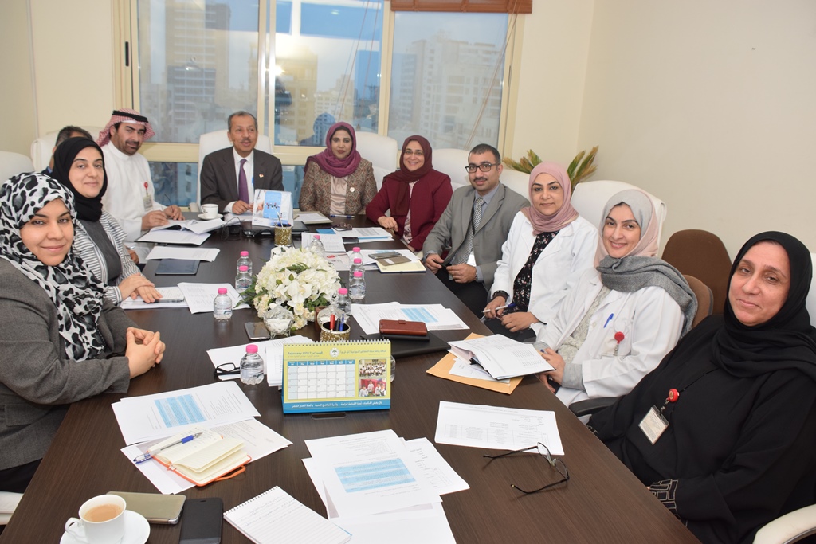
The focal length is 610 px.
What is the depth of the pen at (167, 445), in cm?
132.2
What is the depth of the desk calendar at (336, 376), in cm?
154.8
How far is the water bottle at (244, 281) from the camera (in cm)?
236.2
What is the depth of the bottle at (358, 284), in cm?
241.9
